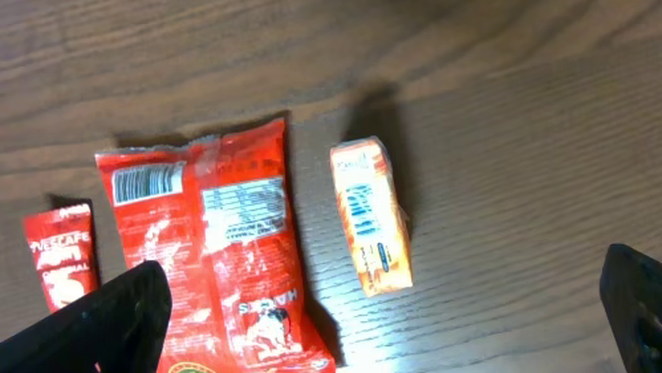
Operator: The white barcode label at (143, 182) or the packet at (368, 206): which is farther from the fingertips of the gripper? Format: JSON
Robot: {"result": "white barcode label"}
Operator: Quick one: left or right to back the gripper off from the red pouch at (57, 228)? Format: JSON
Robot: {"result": "right"}
